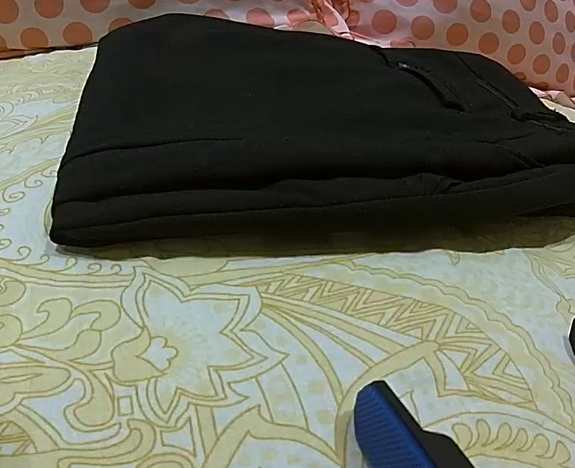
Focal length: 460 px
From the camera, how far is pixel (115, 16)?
35.7 centimeters.
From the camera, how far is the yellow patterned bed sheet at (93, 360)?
12.0 centimeters.
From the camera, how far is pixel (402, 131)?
21.4 centimeters.
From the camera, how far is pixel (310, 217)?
17.0 centimeters.
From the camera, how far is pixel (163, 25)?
29.0 centimeters.
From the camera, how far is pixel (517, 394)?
12.9 centimeters.
